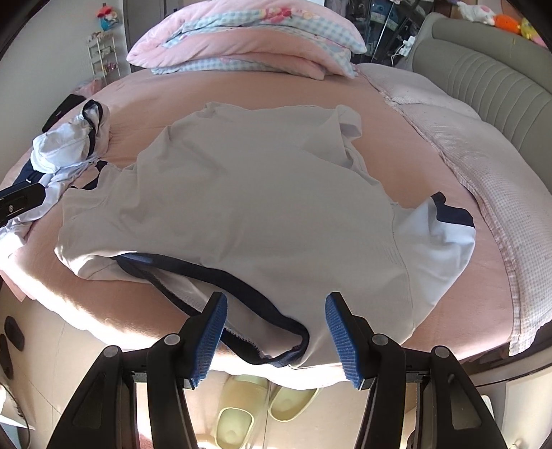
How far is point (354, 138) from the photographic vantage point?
28.2cm

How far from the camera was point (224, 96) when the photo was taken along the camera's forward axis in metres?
0.49

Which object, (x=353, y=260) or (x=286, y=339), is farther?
(x=353, y=260)

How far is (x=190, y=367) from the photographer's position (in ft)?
0.20

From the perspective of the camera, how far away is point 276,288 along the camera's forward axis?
0.15 metres

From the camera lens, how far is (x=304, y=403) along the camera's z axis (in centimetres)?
41.3

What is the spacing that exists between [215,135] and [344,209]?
0.576 feet

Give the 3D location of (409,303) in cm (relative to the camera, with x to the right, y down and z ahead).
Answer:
(10.7, 6.1, 14.6)

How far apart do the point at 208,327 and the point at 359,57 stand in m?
2.27

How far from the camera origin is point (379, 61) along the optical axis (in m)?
1.48

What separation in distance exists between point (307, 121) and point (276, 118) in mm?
48

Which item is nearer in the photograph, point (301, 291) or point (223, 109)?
point (301, 291)

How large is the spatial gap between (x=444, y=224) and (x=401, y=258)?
0.07 metres

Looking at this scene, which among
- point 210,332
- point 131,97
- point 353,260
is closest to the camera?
point 210,332

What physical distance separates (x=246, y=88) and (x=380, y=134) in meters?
0.38

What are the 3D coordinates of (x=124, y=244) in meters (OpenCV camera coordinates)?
(-0.135, 0.016, 0.163)

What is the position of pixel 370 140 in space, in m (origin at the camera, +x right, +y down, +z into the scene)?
(0.173, -0.158, 0.364)

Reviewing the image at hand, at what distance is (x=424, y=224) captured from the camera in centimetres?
19.5

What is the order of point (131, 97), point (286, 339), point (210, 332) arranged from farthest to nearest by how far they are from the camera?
point (131, 97), point (286, 339), point (210, 332)

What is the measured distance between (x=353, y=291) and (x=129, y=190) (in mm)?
243

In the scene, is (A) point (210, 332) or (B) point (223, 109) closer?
(A) point (210, 332)

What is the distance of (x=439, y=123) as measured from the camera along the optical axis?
41.8 centimetres

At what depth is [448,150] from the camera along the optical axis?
345mm
